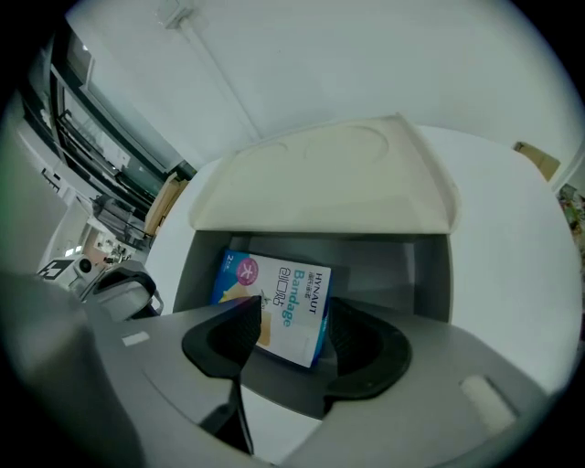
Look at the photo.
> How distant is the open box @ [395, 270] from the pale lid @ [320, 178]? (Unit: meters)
My estimate is 0.106 meters.
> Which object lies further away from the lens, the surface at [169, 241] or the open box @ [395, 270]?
Looks like the surface at [169, 241].
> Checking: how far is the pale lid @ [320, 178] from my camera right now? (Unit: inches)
About 4.1 inches from the camera.
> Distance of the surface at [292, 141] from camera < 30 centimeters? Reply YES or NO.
YES
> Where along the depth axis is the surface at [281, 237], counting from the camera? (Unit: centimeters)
The camera is 17.0 centimeters from the surface at [281, 237].
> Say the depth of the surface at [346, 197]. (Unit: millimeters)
The depth is 88 millimeters.
